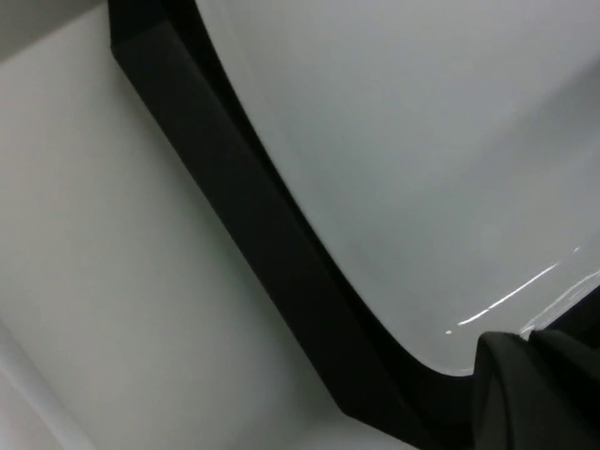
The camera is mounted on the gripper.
### Please report the distance between the lens and the spot at pixel (165, 296).
(A) 140 mm
(B) 243 mm
(C) 80 mm
B

### Distance from camera to the spot at pixel (542, 86): does it exceed 200 mm?
(A) No
(B) Yes
B

### Measure the spot at pixel (470, 282) to the spot at pixel (165, 296), straight line.
(A) 258 mm
(B) 148 mm
(C) 84 mm
B

